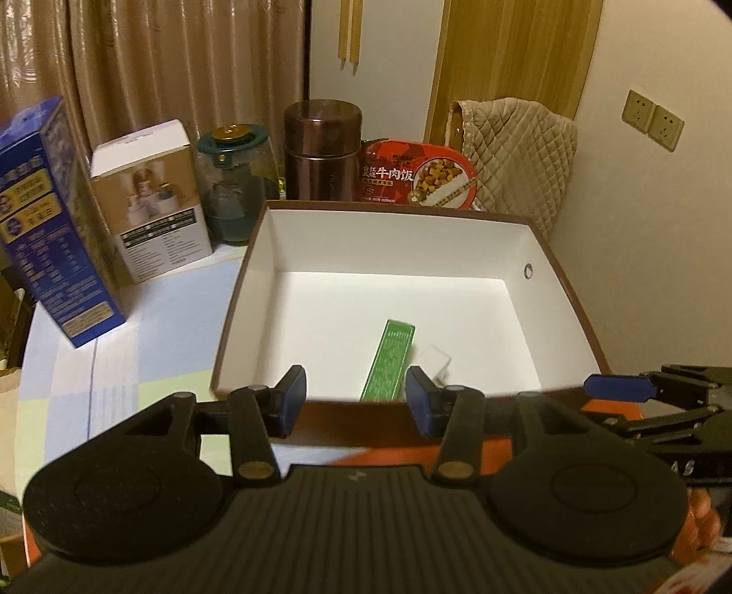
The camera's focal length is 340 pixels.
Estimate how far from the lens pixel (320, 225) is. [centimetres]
41.2

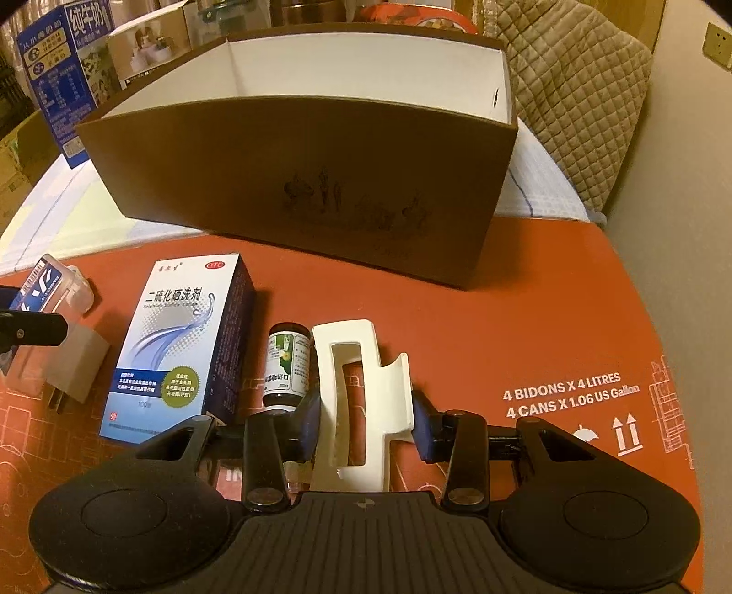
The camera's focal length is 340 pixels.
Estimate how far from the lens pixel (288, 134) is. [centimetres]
15.8

